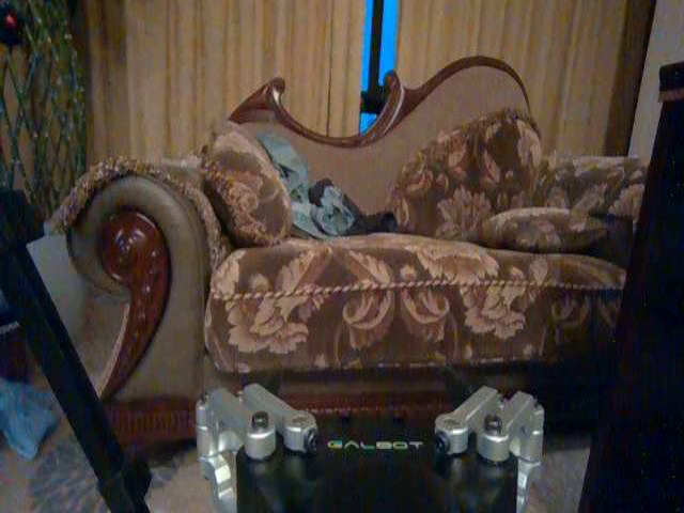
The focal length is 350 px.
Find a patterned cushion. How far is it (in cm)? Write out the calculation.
Location: (476, 173)
Endpoints: (396, 216), (539, 143)
Size in pixels = sqrt((539 - 396)^2 + (216 - 143)^2) = 161 px
True size ≈ 74.6 cm
Distance = focal length * true size / size in pixels = 350 * 74.6 / 161 = 162.2 cm
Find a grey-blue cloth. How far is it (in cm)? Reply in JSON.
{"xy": [326, 221], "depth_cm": 136.3}
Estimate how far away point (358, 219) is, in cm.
150.4
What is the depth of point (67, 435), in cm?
101.2
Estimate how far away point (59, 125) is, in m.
1.592
